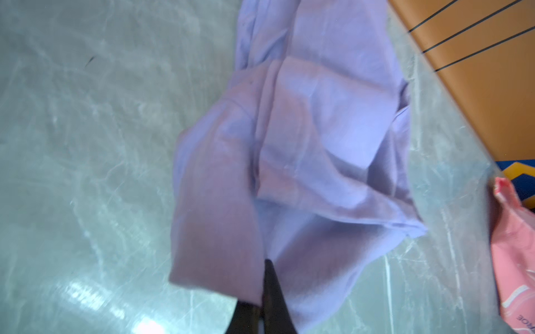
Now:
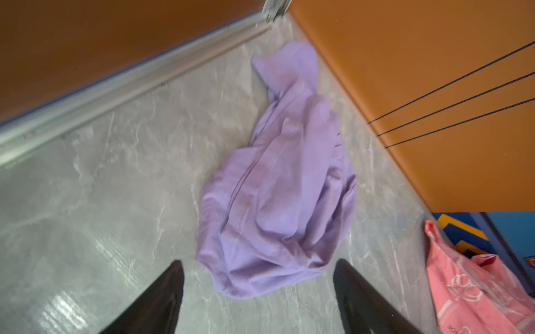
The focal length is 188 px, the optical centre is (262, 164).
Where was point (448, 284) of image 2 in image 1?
[529, 269]
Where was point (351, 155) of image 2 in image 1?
hidden
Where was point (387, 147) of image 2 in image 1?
[438, 70]
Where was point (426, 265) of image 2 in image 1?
[491, 242]
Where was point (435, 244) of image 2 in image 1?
[513, 213]
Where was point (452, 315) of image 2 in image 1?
[526, 303]
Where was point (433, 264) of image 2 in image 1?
[505, 241]
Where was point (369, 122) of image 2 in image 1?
[411, 29]
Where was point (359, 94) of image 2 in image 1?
out of view
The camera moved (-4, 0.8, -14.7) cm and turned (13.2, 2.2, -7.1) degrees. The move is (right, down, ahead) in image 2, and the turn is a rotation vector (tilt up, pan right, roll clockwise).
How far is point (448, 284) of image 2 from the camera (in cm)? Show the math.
Same point in image 1: (529, 269)
Lens distortion: small, but non-square pixels can throw off triangulation
Estimated depth ≈ 37.1 cm
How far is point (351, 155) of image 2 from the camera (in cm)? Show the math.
Same point in image 1: hidden, so can't triangulate
Estimated depth ≈ 39.6 cm
